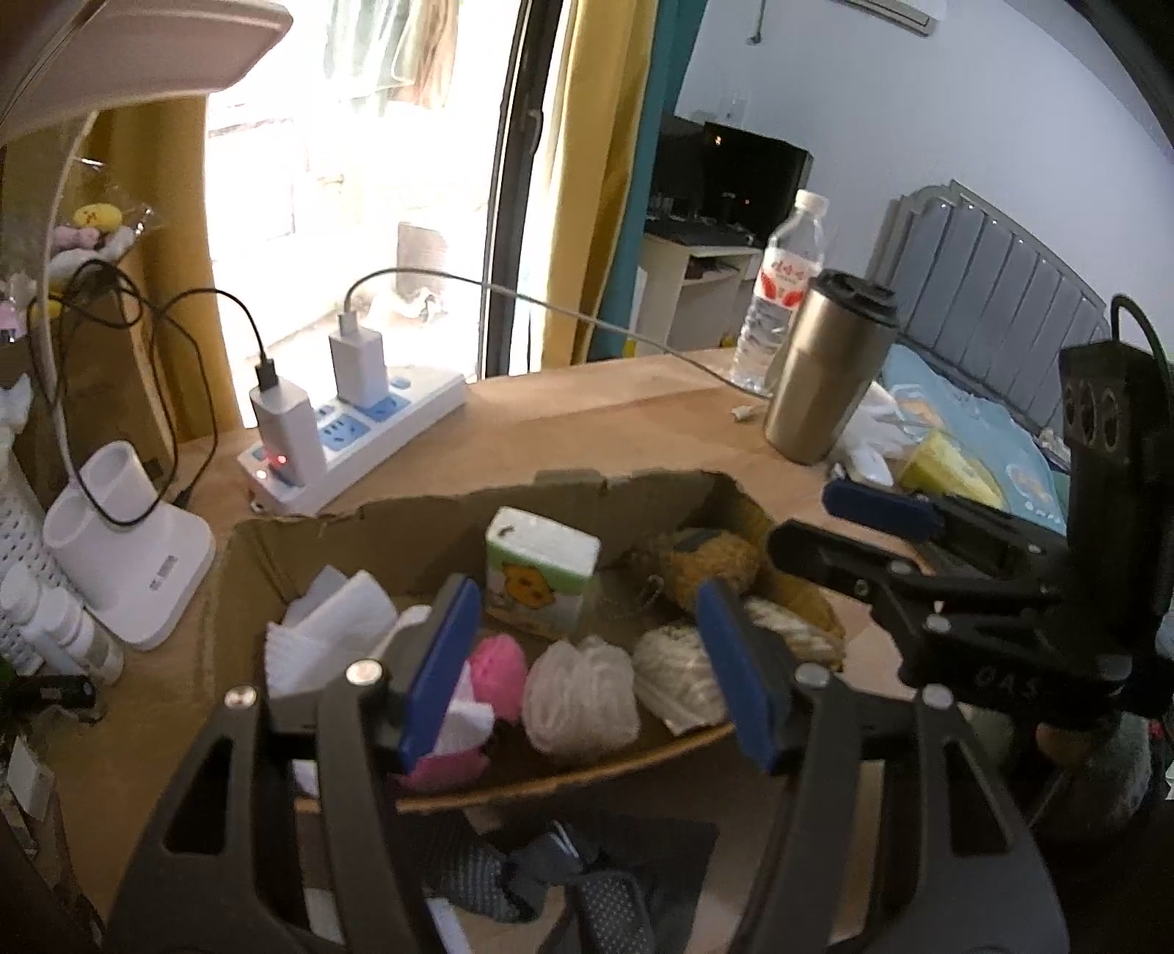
To get the tissue pack sliding away from the steel tumbler, which side of it do I hit, left or right, camera view?
[A] right
[B] left
[A] right

To stop the tissue pack from being pushed sideways into the steel tumbler, which side of the tissue pack should a stopper go on, right or left, as the camera sees it?
[A] left
[B] right
[B] right

Sorting objects by depth in ascending order, with depth measured from the camera, which comes last, the tissue pack or the steel tumbler?
[A] the tissue pack
[B] the steel tumbler
[B] the steel tumbler

If I tell someone to run a cable straight from the camera to one object, which needs less cable, the steel tumbler or the tissue pack?
[A] the steel tumbler
[B] the tissue pack
[B] the tissue pack

Were the photo printed and hung upside down on a wall, which of the steel tumbler or the brown plush toy would be seen nearer the ceiling?
[A] the steel tumbler
[B] the brown plush toy
[B] the brown plush toy

